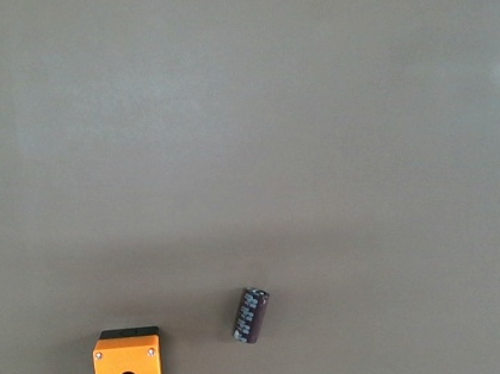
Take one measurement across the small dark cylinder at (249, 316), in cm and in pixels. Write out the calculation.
True span ≈ 6.8 cm
Opposite edges: (242, 342), (257, 288)
Span in pixels = √((257 − 242)² + (342 − 288)²) = 56 px
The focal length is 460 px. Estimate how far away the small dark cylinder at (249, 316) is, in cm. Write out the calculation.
Depth = focal length × true span ÷ span in pixels = 460 × 6.8 ÷ 56 = 55.9 cm
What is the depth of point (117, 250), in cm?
55.2
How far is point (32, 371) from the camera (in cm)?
57.4
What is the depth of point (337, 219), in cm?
55.4
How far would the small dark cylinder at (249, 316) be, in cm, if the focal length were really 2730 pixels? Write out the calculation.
Depth = focal length × true span ÷ span in pixels = 2730 × 6.8 ÷ 56 = 331.5 cm
